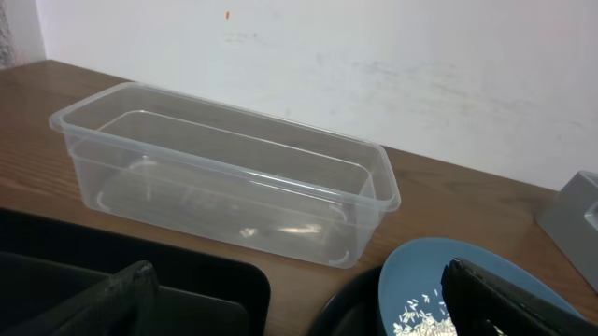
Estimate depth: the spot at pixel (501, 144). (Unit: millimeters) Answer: 596
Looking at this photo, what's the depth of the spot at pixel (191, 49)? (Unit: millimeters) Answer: 577
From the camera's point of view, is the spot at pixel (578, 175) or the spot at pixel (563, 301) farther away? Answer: spot at pixel (578, 175)
